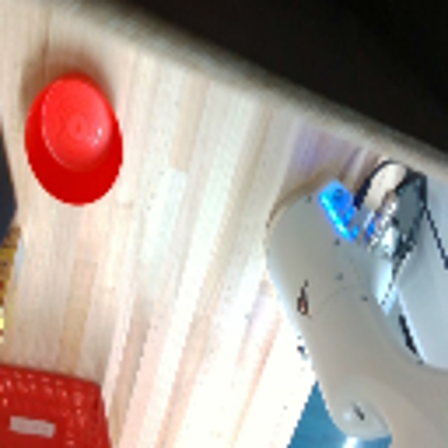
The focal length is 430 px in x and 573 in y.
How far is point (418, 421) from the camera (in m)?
0.448
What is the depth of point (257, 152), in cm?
63.4
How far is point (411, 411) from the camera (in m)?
0.456
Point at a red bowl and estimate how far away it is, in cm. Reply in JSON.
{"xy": [75, 138], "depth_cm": 58.6}
